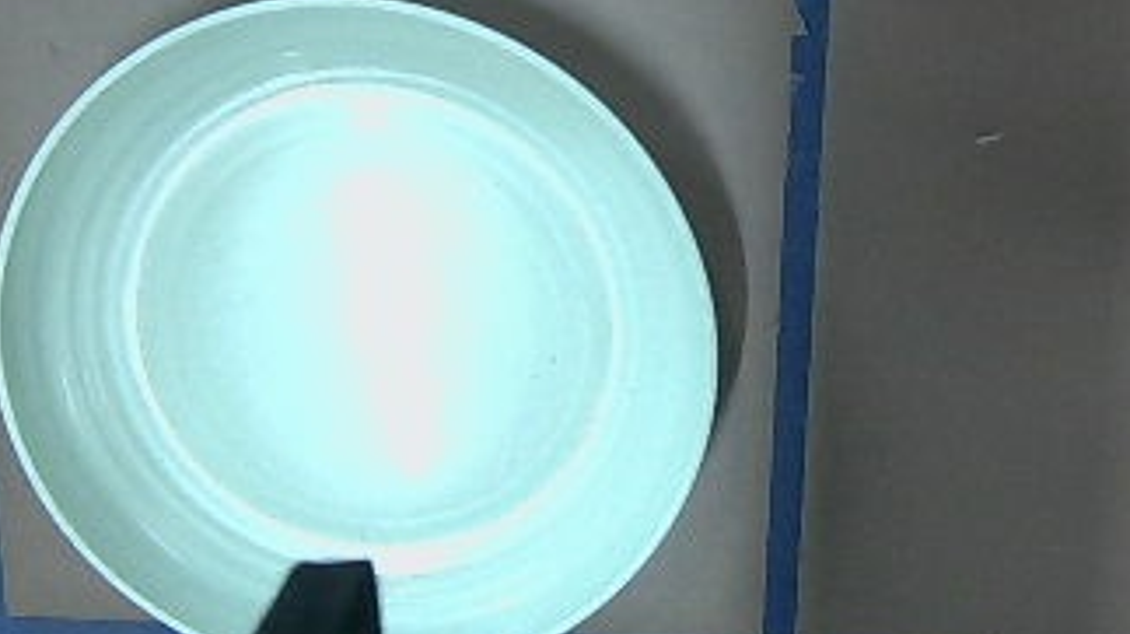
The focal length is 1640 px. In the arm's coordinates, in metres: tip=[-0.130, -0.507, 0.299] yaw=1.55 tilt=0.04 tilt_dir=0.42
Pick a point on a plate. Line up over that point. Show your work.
Plate: at (348, 288)
Where the gripper would land: (800, 83)
Error right in the image ≈ -0.127 m
Error up in the image ≈ -0.056 m
Image right, in the arm's axes = (cos(yaw), sin(yaw)) = (cos(1.55), sin(1.55)) = (0.021, 1.000)
Image up, in the arm's axes = (-sin(yaw), cos(yaw)) = (-1.000, 0.021)
Move = error right × image right + error up × image up = -0.127 × (0.021, 1.000) + (-0.056) × (-1.000, 0.021) = (0.053, -0.128) m
Goal = tip + move = (-0.130, -0.507) + (0.053, -0.128) = (-0.077, -0.635) m
Length of the move = √(0.053² + (-0.128)²) = 0.139 m
Lined up before moving (within 0.02 m)? 0.139 ≥ 0.02, so no
